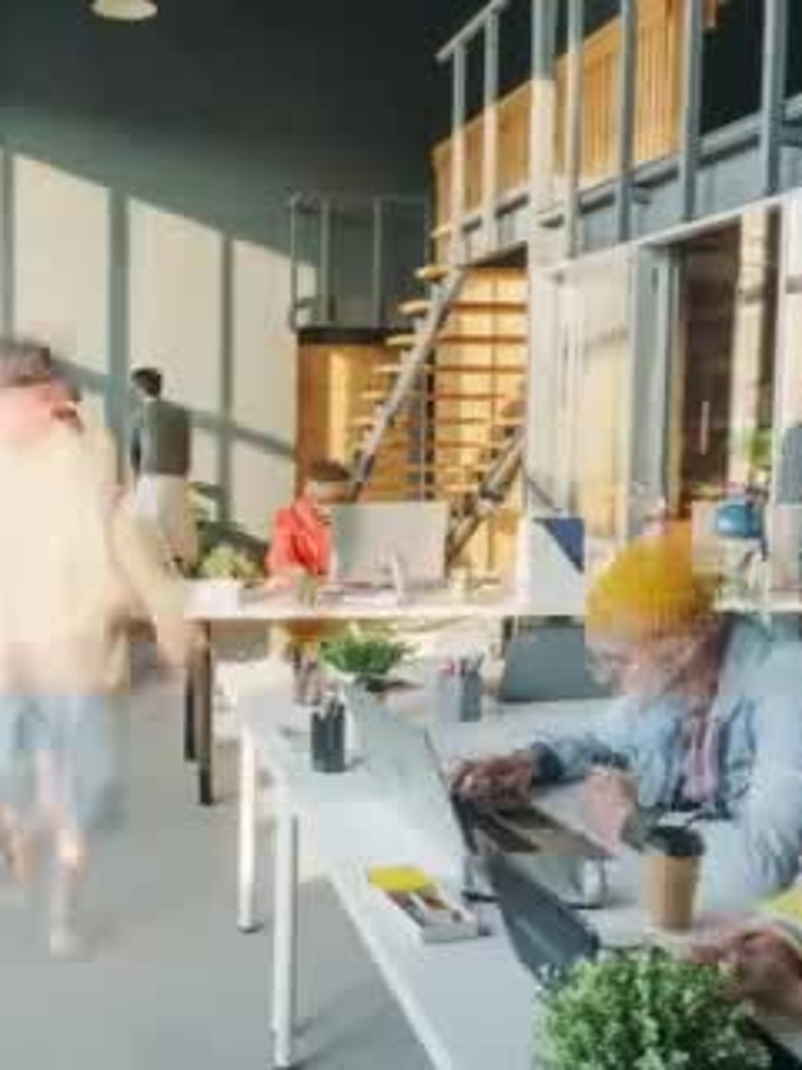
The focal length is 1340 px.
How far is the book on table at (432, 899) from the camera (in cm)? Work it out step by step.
Opposite edges: (368, 870), (483, 933)
Physical span ≈ 20.1 cm
Span in the image = √((483 − 368)² + (933 − 870)²) = 131 px
Distance from the camera = focal length × physical span ÷ span in the image = 1340 × 20.1 ÷ 131 = 205.6 cm
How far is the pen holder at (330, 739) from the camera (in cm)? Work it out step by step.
Opposite edges: (327, 698), (330, 773)
Physical span ≈ 16.1 cm
Span in the image = √((330 − 327)² + (773 − 698)²) = 75 px
Distance from the camera = focal length × physical span ÷ span in the image = 1340 × 16.1 ÷ 75 = 287.7 cm
